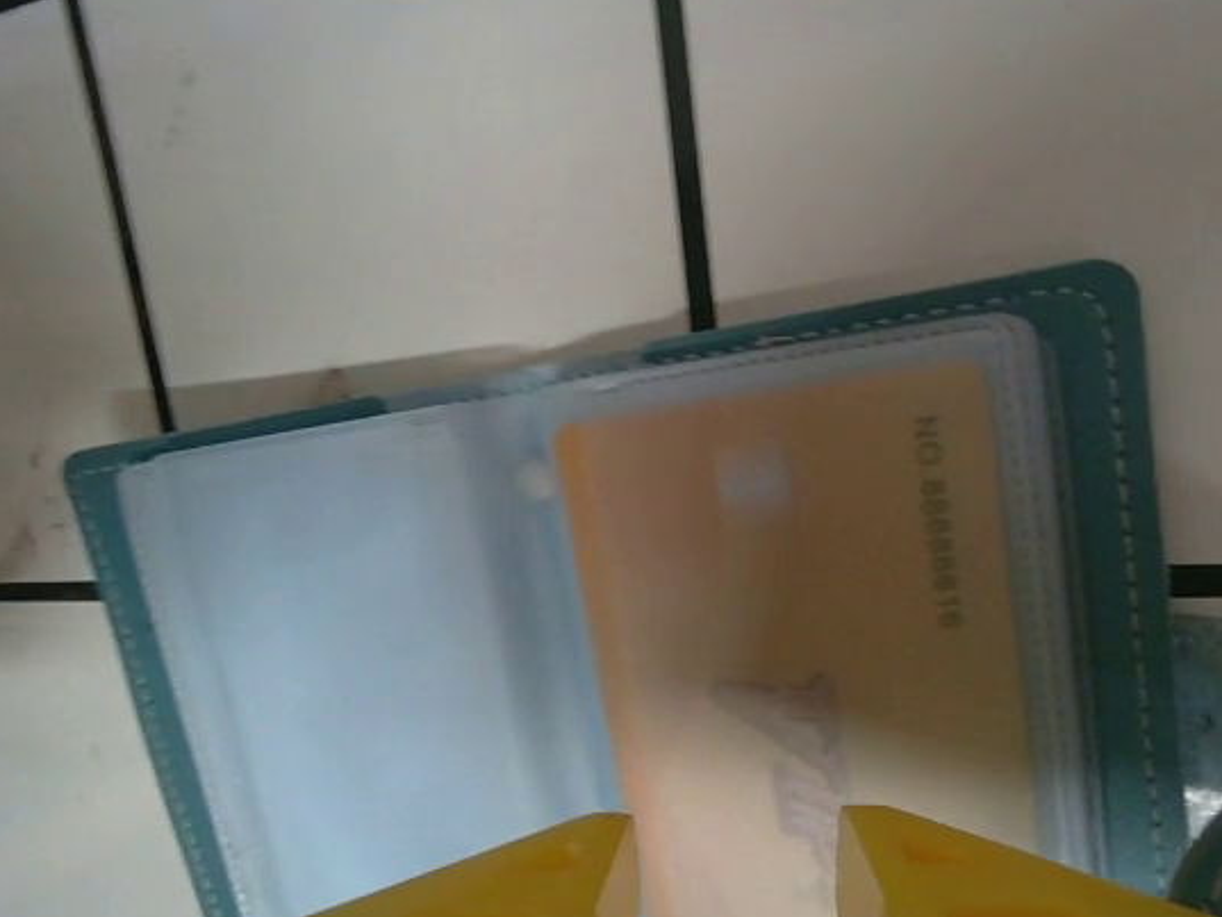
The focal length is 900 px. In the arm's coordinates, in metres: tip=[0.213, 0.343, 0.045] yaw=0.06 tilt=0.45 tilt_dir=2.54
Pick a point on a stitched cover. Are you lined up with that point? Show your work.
Stitched cover: pixel (1107, 538)
Spot straight below the gripper: (800, 762)
Gap right in the picture ≈ 0.035 m
Gap up in the picture ≈ 0.030 m
Picture right, in the arm's axes = (cos(yaw), sin(yaw)) = (cos(0.06), sin(0.06)) = (0.998, 0.060)
Picture up, in the arm's axes = (-sin(yaw), cos(yaw)) = (-0.060, 0.998)
Move = gap right × picture right + gap up × picture up = 0.035 × (0.998, 0.060) + 0.030 × (-0.060, 0.998) = (0.033, 0.032) m
Goal = tip + move = (0.213, 0.343) + (0.033, 0.032) = (0.246, 0.375) m
Length of the move = √(0.033² + 0.032²) = 0.046 m
Lined up (within 0.02 m)? 0.046 ≥ 0.02, so no
